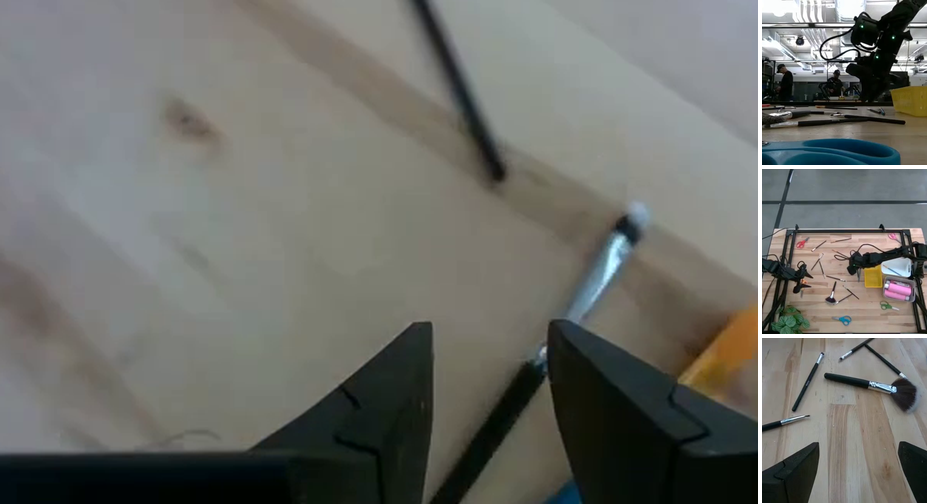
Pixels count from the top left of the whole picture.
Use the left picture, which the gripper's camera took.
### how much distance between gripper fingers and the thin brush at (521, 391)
1.0in.

